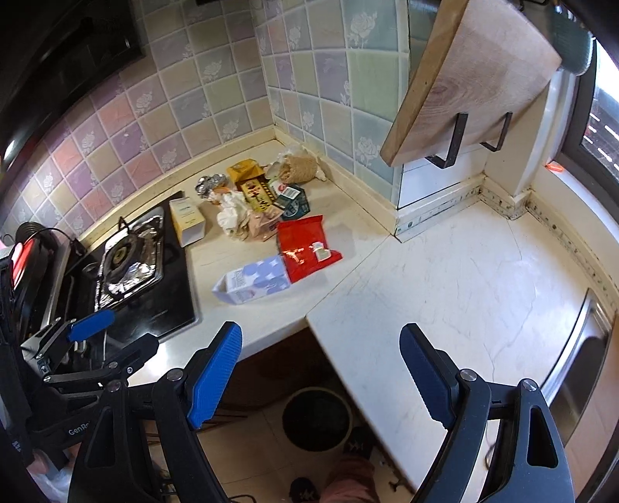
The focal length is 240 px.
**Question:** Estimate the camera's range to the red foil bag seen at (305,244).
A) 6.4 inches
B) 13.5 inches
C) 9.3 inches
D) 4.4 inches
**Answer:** B

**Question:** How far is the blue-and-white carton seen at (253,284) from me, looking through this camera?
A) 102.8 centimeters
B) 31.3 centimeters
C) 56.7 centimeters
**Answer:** B

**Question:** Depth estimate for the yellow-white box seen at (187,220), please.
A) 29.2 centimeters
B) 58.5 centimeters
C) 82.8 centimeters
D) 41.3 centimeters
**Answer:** D

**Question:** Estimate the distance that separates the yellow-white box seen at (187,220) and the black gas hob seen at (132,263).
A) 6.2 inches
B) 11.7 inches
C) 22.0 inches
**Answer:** A

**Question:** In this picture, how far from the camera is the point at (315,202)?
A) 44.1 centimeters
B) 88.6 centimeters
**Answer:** A

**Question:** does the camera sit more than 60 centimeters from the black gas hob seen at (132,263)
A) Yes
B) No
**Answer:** B

